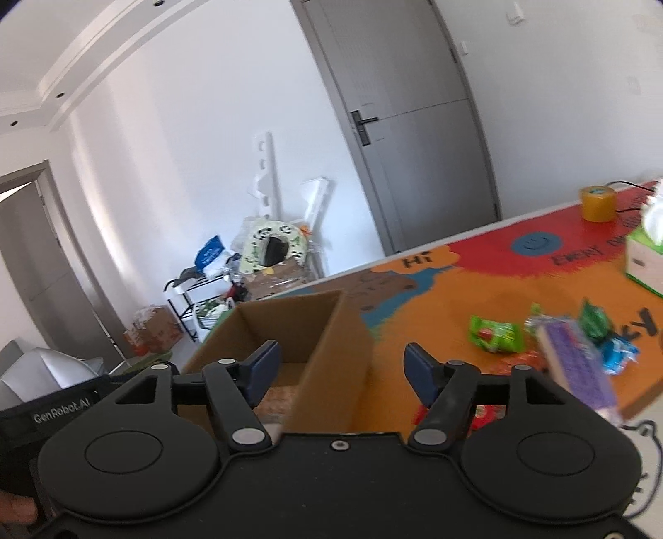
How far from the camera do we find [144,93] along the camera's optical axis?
5.335ft

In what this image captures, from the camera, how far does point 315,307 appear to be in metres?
0.339

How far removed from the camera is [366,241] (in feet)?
6.714

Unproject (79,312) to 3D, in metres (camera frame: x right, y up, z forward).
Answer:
(-2.319, -0.337, 2.013)

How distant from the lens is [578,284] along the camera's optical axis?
32.1 cm

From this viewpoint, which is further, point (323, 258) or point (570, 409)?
point (323, 258)

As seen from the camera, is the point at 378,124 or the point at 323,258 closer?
the point at 378,124

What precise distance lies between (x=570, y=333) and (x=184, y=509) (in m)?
0.300

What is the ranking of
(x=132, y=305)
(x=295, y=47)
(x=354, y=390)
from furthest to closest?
(x=132, y=305), (x=295, y=47), (x=354, y=390)

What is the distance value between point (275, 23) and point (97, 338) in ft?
9.544

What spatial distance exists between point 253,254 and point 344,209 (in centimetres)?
64.5

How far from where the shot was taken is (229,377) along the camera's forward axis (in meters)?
0.084

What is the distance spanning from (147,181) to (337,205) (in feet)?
4.723

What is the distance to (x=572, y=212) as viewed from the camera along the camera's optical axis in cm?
49.2

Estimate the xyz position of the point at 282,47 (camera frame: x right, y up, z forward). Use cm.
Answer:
(-35.9, 140.8, 153.2)

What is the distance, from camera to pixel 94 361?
124.3 cm

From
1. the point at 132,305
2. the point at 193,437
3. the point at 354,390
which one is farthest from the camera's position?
the point at 132,305

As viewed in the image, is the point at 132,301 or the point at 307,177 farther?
the point at 132,301

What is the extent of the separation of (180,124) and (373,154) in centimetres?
133.7

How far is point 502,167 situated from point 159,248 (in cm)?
250.4

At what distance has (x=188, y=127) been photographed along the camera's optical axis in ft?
5.752

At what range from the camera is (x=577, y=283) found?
12.67 inches

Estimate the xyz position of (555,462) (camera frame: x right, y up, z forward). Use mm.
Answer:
(42, -36, 41)
